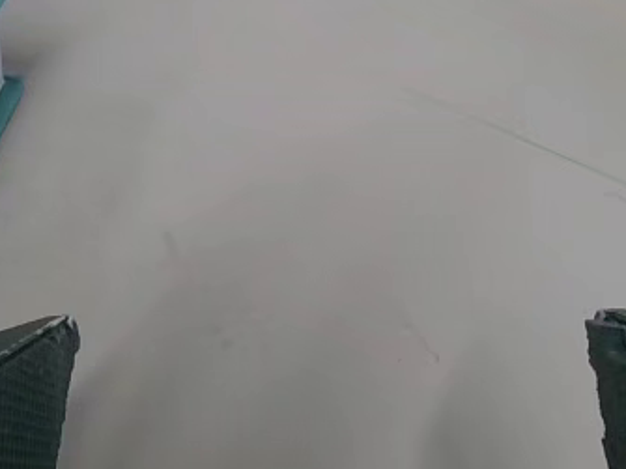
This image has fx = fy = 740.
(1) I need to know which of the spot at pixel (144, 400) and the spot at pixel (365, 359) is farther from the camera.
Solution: the spot at pixel (365, 359)
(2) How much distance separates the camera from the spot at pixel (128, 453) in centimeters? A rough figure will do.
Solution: approx. 12 cm
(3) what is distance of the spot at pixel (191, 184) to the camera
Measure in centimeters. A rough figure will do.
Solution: approx. 18 cm
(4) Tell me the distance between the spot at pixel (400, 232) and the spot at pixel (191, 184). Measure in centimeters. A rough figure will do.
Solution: approx. 5 cm
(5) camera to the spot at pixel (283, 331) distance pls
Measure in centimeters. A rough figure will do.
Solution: approx. 15 cm
